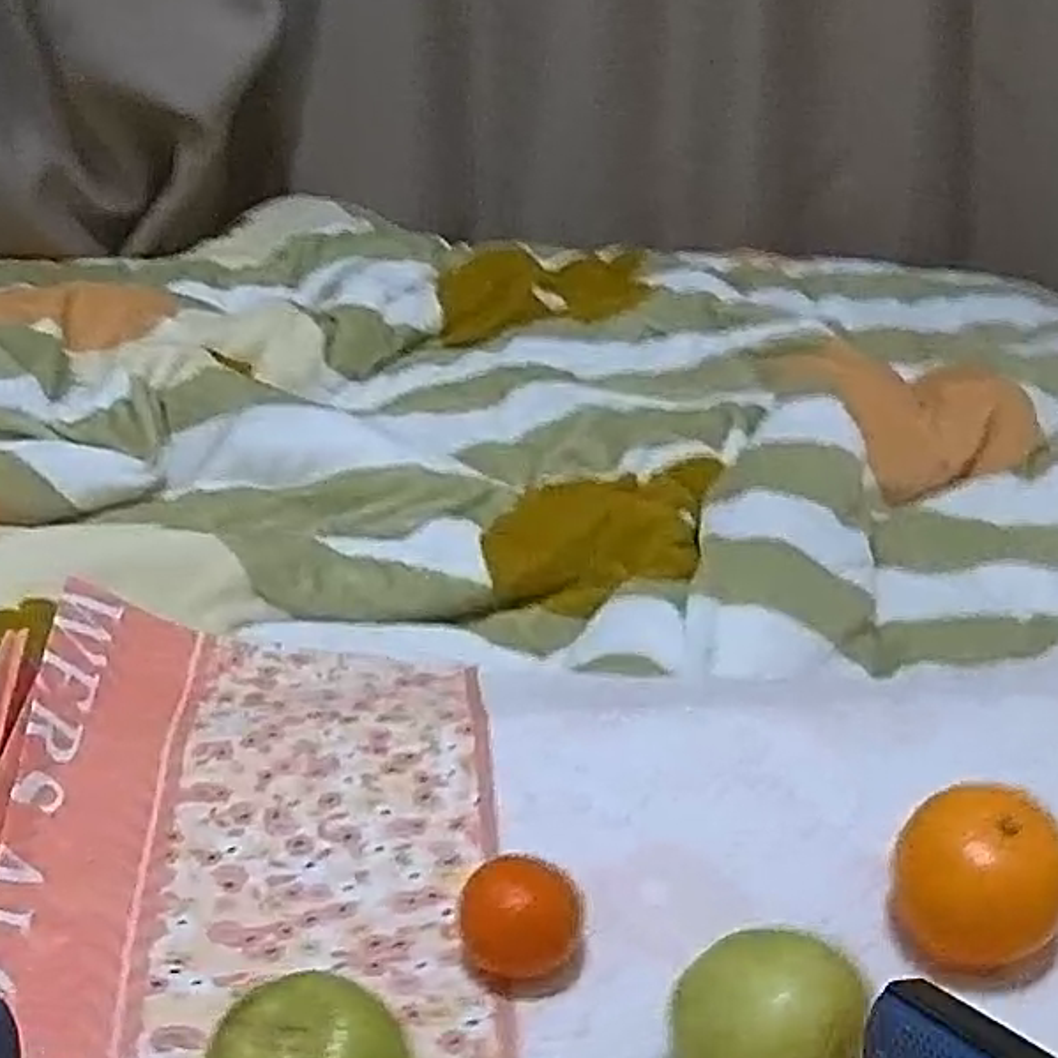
Operator: If I stand where the camera is, which way do I move my hand to go from the big orange @ (x=982, y=875) to the mandarin @ (x=520, y=921), right or left?
Robot: left
Operator: Approaching the big orange @ (x=982, y=875) to sweep it apart from the mandarin @ (x=520, y=921): come at it from the left or right, in camera terms?
Robot: left
